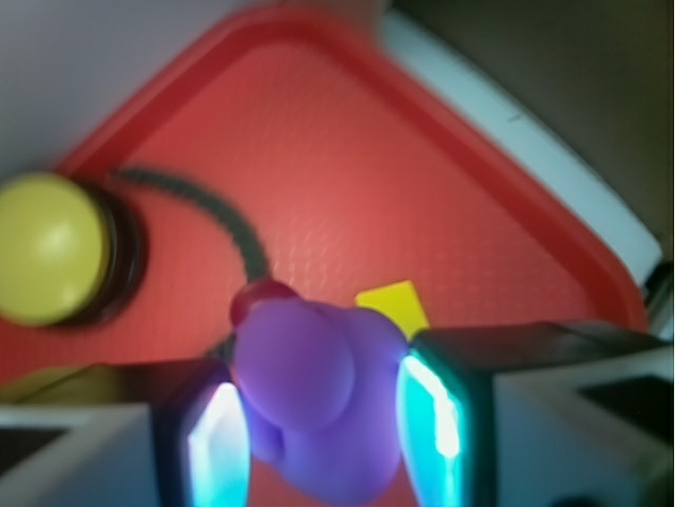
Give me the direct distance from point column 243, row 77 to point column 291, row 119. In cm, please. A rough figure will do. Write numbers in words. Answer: Four centimetres.
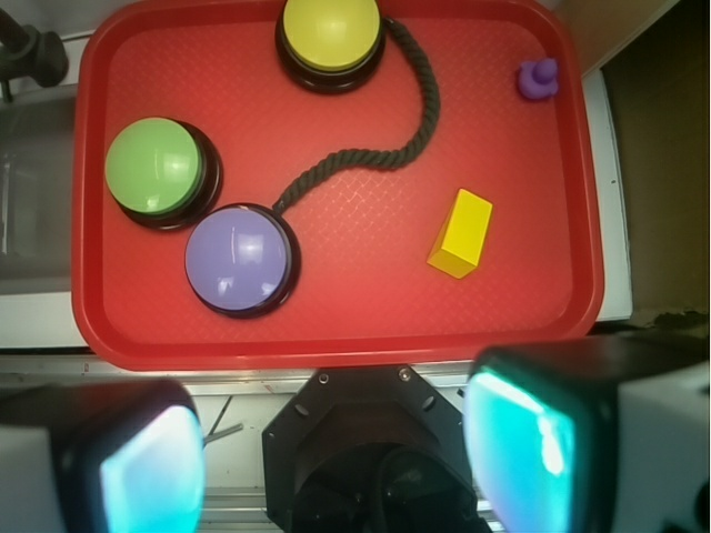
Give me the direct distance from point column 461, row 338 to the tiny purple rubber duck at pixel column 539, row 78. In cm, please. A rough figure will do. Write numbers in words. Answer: Twenty-two centimetres.
